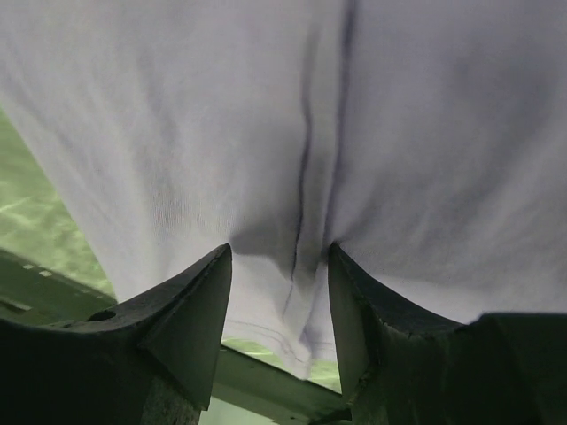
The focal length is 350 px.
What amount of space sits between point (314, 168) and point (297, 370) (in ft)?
0.605

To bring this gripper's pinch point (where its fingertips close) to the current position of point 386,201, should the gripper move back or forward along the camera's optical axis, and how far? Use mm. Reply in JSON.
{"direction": "back", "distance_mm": 26}

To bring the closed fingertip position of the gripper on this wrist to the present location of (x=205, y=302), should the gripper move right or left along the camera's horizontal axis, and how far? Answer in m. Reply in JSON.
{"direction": "left", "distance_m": 0.020}

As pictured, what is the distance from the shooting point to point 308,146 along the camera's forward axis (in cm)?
11.3

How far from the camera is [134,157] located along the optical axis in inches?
5.31

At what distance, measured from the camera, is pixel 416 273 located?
0.147 m

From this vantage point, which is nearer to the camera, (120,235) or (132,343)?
(132,343)

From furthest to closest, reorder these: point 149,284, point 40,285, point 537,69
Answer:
point 40,285 > point 149,284 > point 537,69

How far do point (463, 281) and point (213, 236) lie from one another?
11.0 cm

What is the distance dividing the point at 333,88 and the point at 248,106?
2.7 centimetres

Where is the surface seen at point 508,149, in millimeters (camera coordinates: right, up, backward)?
(63, 18, -100)

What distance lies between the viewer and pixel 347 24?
8.6 cm

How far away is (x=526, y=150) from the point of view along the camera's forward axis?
9.9 cm

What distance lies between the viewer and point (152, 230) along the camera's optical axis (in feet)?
0.545

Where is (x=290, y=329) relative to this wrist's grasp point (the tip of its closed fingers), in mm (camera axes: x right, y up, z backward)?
(5, -52, -55)

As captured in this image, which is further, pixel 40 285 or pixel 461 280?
pixel 40 285

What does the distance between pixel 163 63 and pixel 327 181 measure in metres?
0.064

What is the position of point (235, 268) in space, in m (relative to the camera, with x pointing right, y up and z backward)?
(-0.028, -0.029, -0.173)

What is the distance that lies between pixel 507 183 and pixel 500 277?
4.9cm

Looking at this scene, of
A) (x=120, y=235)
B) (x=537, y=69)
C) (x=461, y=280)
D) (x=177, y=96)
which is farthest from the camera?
(x=120, y=235)

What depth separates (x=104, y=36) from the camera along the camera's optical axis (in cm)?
10.2

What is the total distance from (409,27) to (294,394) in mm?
287

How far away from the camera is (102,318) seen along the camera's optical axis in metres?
0.074

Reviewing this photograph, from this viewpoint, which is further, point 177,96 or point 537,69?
point 177,96

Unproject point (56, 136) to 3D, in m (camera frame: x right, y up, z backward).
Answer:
(-0.093, 0.029, -0.136)

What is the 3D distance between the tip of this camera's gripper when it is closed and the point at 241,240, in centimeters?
1.9

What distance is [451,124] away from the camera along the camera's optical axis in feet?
0.322
